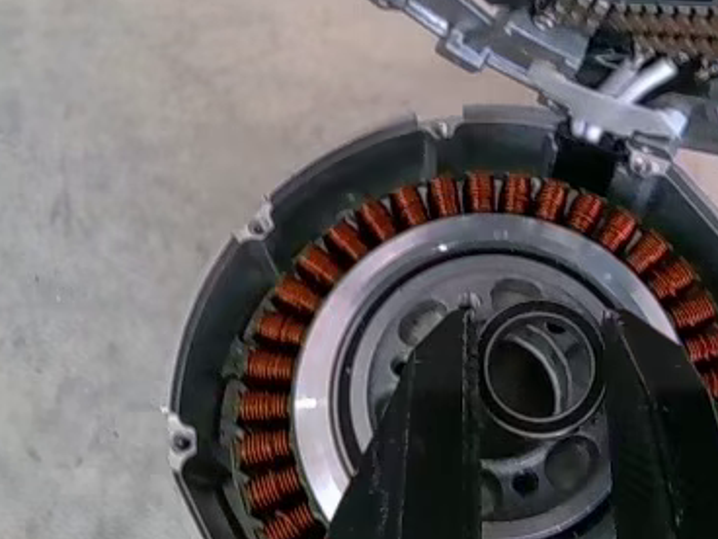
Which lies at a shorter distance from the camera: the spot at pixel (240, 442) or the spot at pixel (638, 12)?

spot at pixel (638, 12)

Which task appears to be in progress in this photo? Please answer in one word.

Assembly

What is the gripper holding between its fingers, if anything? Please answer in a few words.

A ring-shaped bearing

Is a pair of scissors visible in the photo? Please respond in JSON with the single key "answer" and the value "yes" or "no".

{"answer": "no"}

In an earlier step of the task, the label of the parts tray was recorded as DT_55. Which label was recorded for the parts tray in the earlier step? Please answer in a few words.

DT_55

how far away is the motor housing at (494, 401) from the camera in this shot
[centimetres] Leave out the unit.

9.3

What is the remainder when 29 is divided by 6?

The remainder when 29 is divided by 6 is 5.

